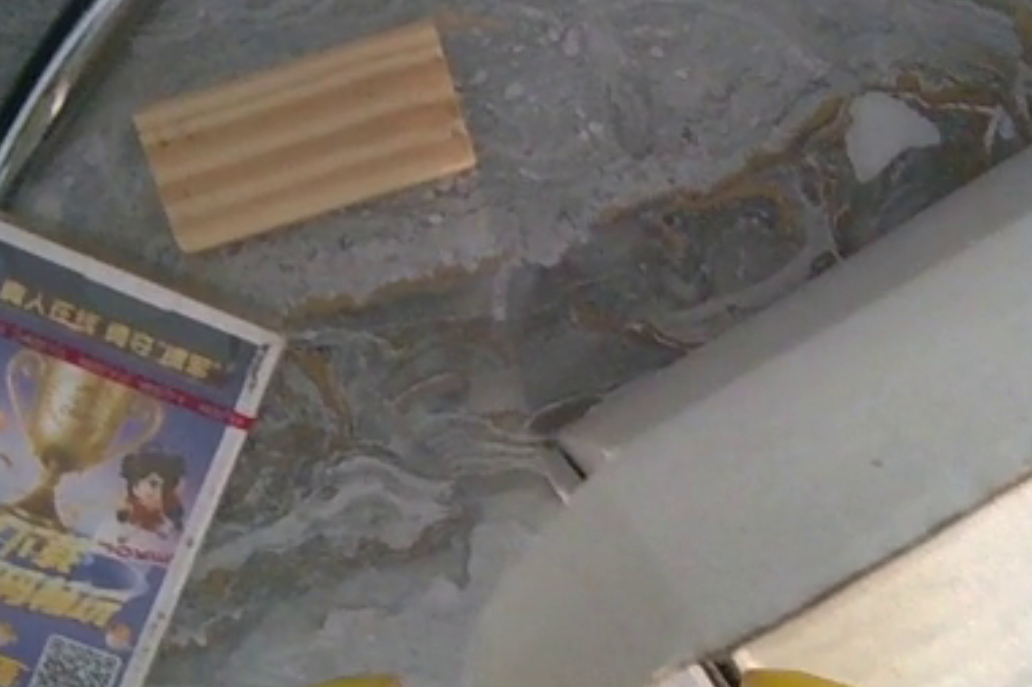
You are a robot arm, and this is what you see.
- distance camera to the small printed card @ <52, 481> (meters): 0.199
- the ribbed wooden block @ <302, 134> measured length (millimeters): 60
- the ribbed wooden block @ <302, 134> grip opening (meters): 0.029
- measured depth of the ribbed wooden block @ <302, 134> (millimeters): 204
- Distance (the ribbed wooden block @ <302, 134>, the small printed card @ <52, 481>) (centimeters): 8.0
